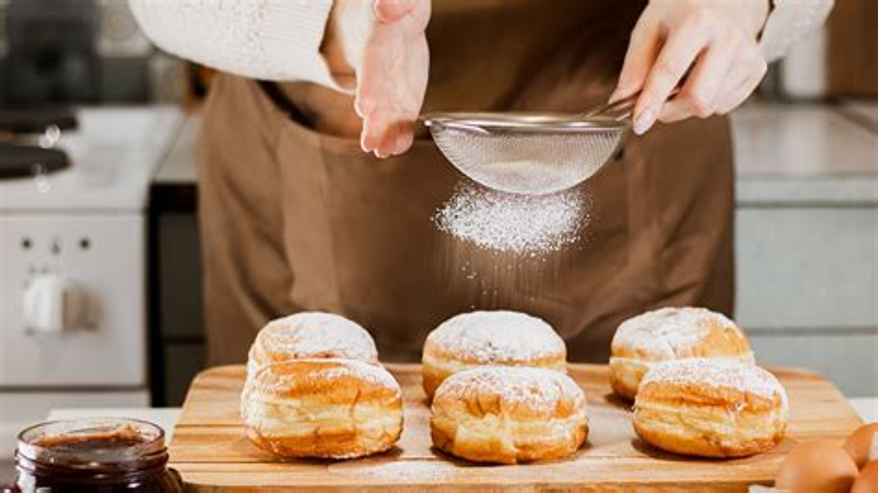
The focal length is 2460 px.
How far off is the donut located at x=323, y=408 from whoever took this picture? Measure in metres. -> It's roughly 1.404 m from the lens.
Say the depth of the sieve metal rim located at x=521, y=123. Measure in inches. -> 57.4 in or so.
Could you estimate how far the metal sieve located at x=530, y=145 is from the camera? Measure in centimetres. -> It's about 146.6 cm away.
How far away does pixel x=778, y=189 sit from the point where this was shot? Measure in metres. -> About 2.053 m from the camera.
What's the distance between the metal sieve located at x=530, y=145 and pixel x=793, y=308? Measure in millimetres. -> It comes to 684 mm.
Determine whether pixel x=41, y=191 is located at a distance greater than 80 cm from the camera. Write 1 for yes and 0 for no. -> 1
